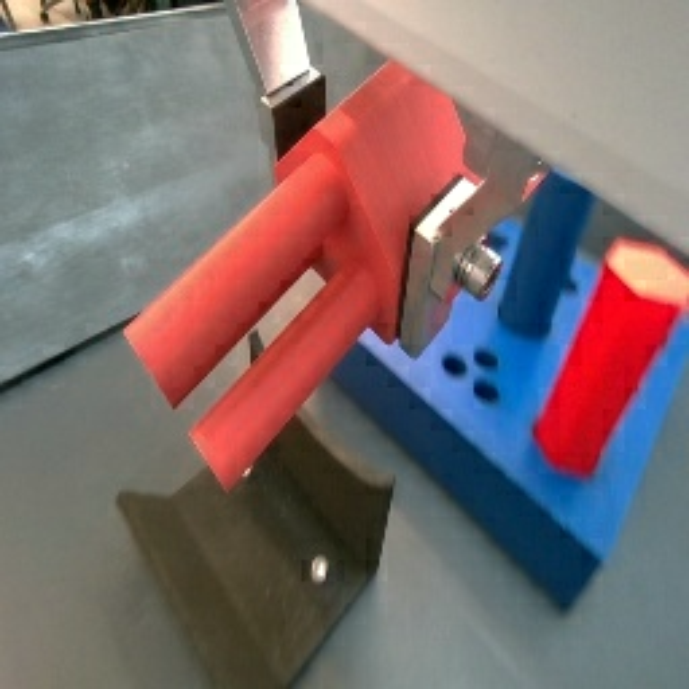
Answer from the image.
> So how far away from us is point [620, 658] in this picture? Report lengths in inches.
9.6 in
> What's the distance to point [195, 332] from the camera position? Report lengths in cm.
10.4 cm
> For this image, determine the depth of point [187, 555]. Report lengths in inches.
9.6 in
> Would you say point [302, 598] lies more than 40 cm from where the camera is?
no
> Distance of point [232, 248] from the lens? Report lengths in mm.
108 mm
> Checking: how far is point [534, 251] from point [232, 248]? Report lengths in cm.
25.8 cm
